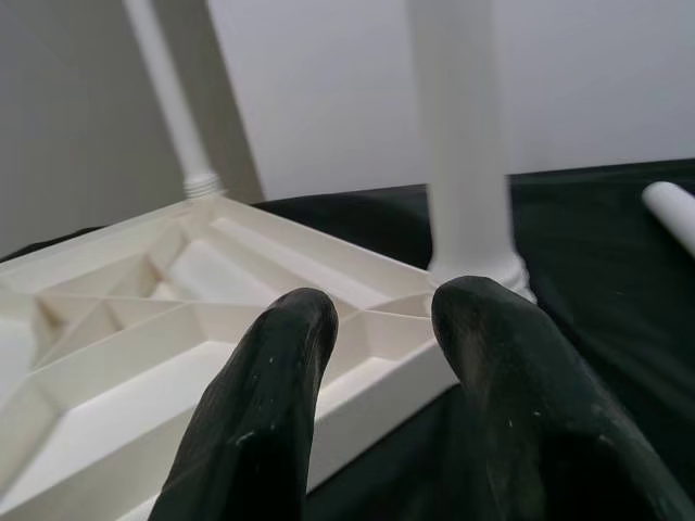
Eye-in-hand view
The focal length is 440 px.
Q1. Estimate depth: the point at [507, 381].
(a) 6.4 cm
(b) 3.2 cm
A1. (a)

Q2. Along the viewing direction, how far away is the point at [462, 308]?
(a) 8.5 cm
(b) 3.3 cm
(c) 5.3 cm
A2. (a)

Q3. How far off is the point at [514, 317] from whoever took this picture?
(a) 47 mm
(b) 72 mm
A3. (b)

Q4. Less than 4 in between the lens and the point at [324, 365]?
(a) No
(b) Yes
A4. (b)

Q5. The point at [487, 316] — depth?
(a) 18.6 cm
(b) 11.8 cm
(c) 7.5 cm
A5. (c)

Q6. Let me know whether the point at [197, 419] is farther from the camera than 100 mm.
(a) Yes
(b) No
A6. (b)

